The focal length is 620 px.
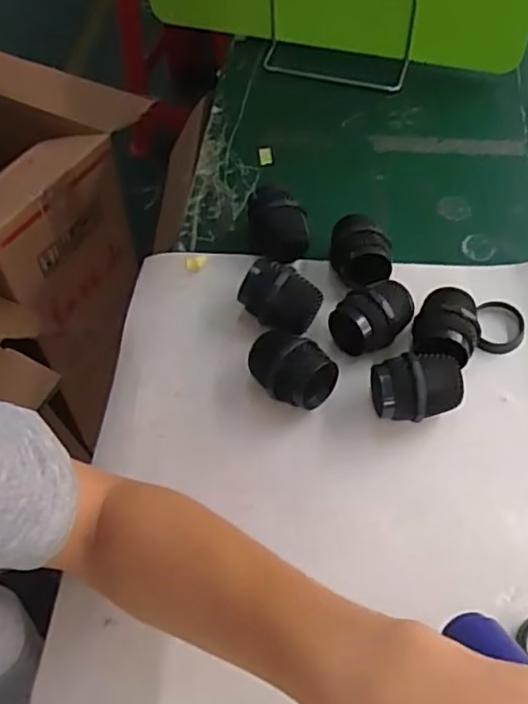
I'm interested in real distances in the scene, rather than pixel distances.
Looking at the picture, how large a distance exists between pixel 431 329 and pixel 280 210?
0.540ft

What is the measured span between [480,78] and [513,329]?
0.309m

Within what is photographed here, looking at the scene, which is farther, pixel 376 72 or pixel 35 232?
pixel 35 232

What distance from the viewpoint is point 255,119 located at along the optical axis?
0.658 meters

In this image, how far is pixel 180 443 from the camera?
18.04 inches

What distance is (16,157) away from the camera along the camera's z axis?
38.97 inches

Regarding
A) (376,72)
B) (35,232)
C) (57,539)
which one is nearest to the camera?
(57,539)

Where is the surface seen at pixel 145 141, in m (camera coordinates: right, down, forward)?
(-0.305, -0.548, 1.653)

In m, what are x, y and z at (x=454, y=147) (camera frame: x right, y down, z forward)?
(0.185, -0.197, 0.596)

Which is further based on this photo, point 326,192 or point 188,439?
point 326,192

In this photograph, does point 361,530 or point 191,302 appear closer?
point 361,530

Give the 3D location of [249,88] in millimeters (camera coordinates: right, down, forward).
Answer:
(-13, -273, 653)

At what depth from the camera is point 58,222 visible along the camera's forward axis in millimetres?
923

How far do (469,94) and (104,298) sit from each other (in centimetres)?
68.0

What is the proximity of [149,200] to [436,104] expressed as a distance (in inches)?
44.31

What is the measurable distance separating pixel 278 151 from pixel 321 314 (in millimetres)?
215

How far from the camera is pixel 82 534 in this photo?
33.2 centimetres

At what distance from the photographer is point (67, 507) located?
323 mm

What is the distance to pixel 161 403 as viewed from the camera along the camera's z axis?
18.83 inches

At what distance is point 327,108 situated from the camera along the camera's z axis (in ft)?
2.125

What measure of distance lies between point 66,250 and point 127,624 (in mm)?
690

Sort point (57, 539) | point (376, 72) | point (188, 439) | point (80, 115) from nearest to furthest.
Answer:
point (57, 539)
point (188, 439)
point (376, 72)
point (80, 115)

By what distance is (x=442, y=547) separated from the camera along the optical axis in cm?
40.3
